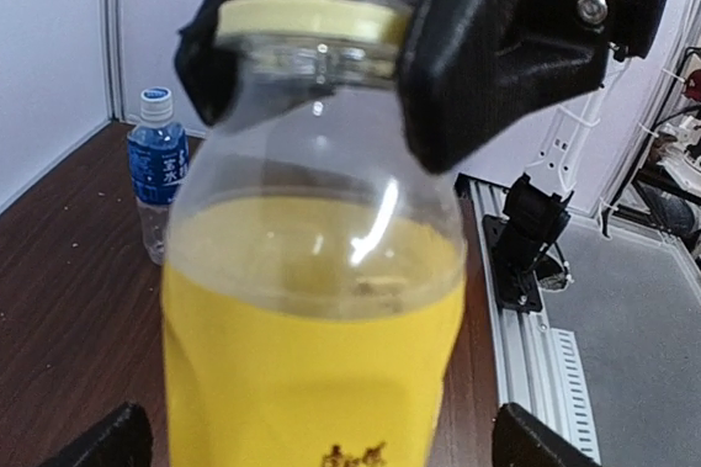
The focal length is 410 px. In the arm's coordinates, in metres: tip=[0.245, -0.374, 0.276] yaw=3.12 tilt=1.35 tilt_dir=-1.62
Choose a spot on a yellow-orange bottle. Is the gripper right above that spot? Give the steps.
Yellow-orange bottle: pixel (313, 296)
Where the gripper would land: (321, 432)
Gap right in the image ~ -0.010 m
Gap up in the image ~ -0.015 m (measured in the arm's xy plane; from this camera angle, the point appears above the landing spot)
Image right, in the arm's axes = (cos(yaw), sin(yaw)) = (cos(3.12), sin(3.12)) = (-1.000, 0.022)
Image up, in the arm's axes = (-sin(yaw), cos(yaw)) = (-0.022, -1.000)
Move = gap right * image right + gap up * image up = -0.010 * (-1.000, 0.022) + (-0.015) * (-0.022, -1.000) = (0.010, 0.015) m
Goal = tip + move = (0.245, -0.374) + (0.010, 0.015) = (0.255, -0.359) m
Length of the move = sqrt(0.010**2 + 0.015**2) = 0.018 m
Lined up (within 0.02 m)? 0.018 < 0.02, so yes
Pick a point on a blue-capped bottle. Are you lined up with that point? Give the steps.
Blue-capped bottle: pixel (157, 139)
Where the gripper would land: (321, 432)
Gap right in the image ~ -0.152 m
Gap up in the image ~ 0.301 m
Image right, in the arm's axes = (cos(yaw), sin(yaw)) = (cos(3.12), sin(3.12)) = (-1.000, 0.022)
Image up, in the arm's axes = (-sin(yaw), cos(yaw)) = (-0.022, -1.000)
Move = gap right * image right + gap up * image up = -0.152 * (-1.000, 0.022) + 0.301 * (-0.022, -1.000) = (0.145, -0.304) m
Goal = tip + move = (0.245, -0.374) + (0.145, -0.304) = (0.390, -0.678) m
Length of the move = sqrt(0.145**2 + (-0.304)**2) = 0.337 m
Lined up (within 0.02 m)? 0.337 >= 0.02, so no
